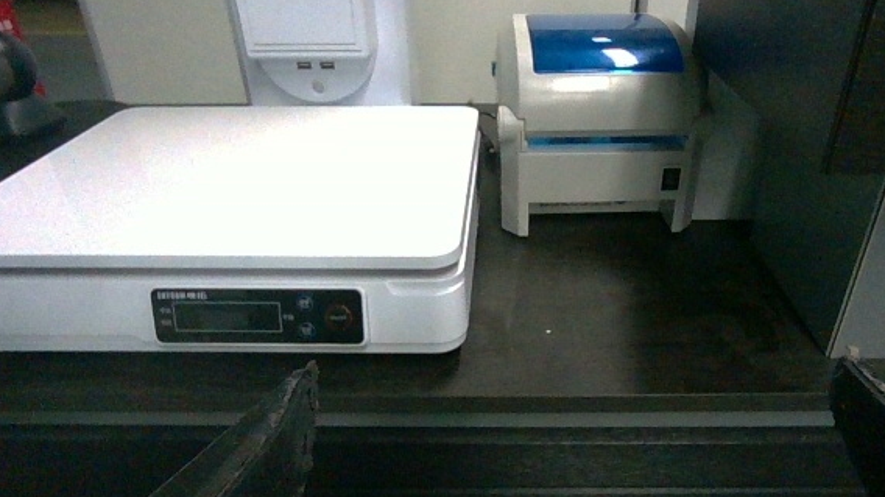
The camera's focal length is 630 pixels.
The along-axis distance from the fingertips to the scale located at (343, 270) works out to 9.5 inches.
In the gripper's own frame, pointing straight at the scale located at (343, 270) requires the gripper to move down.
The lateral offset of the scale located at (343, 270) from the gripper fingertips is 4.5 inches left.
